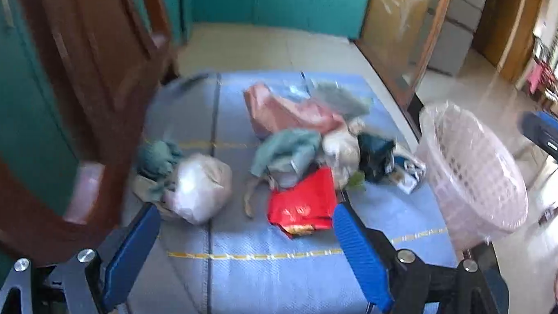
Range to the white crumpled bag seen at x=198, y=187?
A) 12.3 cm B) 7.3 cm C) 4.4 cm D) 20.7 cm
D
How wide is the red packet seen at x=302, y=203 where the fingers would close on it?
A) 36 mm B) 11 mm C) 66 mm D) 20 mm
C
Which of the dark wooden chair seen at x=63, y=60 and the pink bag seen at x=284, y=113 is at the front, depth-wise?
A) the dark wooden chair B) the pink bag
A
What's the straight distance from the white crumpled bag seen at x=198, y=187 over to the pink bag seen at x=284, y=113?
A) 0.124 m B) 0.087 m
A
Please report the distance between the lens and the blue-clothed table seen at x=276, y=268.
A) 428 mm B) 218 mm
B
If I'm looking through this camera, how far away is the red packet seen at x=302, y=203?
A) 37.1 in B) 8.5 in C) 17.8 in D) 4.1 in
B
